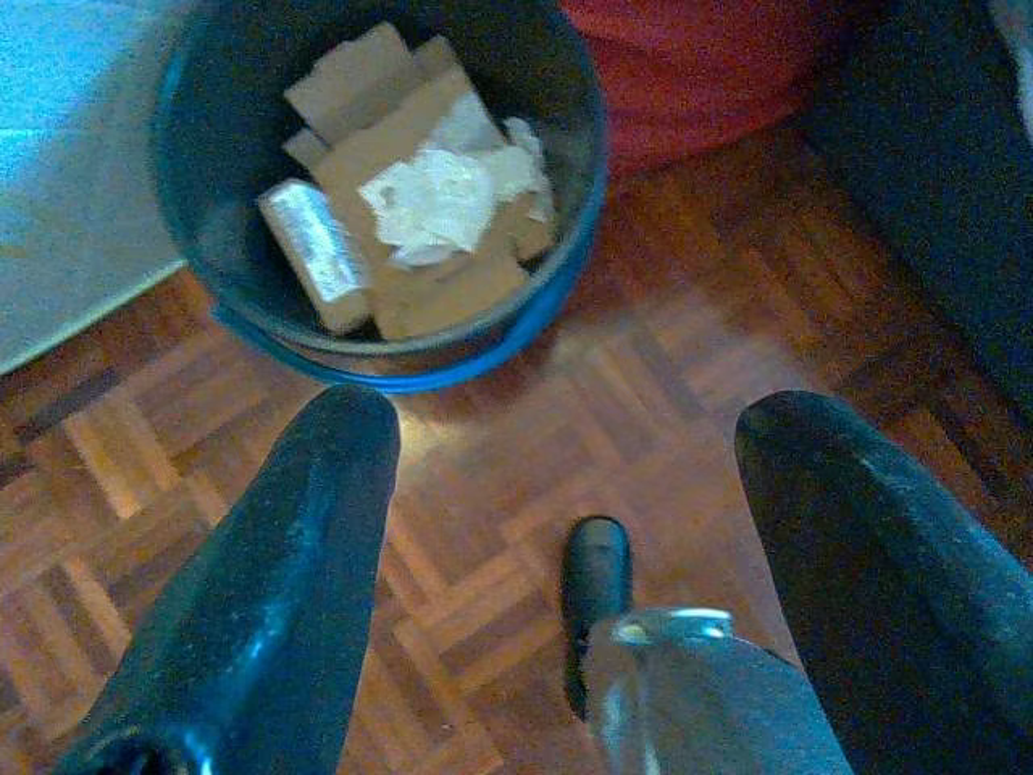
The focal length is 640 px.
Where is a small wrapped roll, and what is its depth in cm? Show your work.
Pixel: (317, 242)
Edges: (281, 182), (359, 321)
Apparent size = √((359 − 281)² + (321 − 182)²) = 159 px
Physical size ≈ 12.9 cm
Distance = focal length × physical size ÷ apparent size = 640 × 12.9 ÷ 159 = 51.9 cm
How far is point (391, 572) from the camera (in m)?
0.65
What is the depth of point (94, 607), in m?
0.64
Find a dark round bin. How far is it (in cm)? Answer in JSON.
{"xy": [209, 276], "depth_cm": 41.3}
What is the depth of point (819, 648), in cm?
7.9
